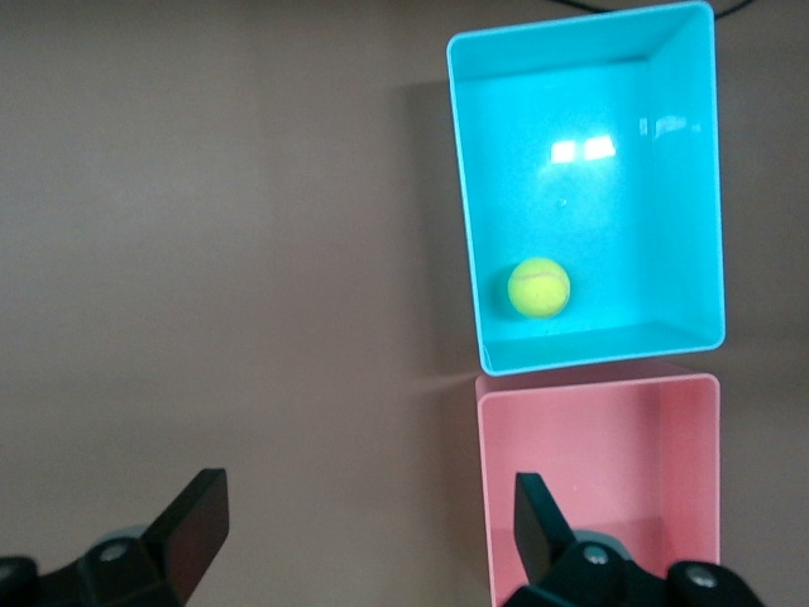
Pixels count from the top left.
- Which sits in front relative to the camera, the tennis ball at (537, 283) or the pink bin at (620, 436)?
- The tennis ball
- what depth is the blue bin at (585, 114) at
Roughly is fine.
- 55 cm
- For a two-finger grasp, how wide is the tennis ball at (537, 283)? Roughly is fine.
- 6 cm
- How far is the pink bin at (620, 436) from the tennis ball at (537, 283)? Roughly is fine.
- 24 cm
